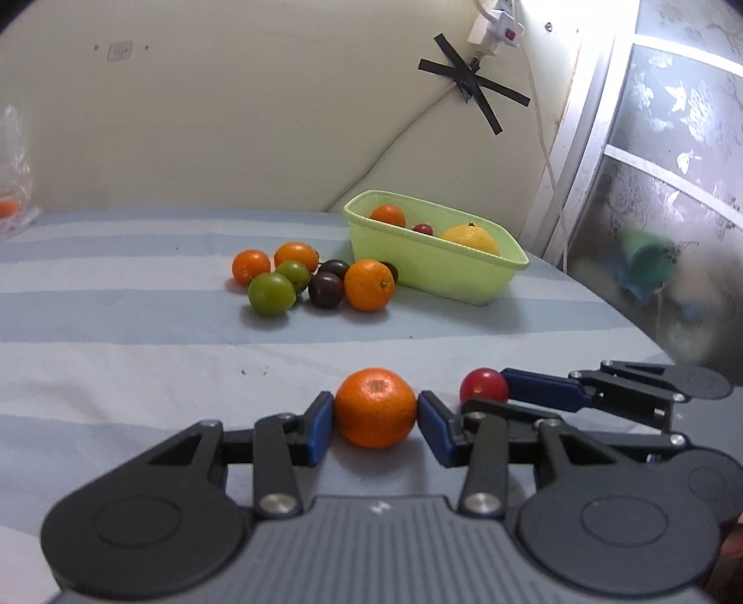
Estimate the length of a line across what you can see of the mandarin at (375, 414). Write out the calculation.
True size ≈ 3.6 cm
Edges: (375, 367), (375, 449)
Size in the image = 449 − 367 = 82 px
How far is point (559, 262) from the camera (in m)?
0.65
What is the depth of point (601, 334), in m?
0.34
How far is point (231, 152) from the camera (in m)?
0.39
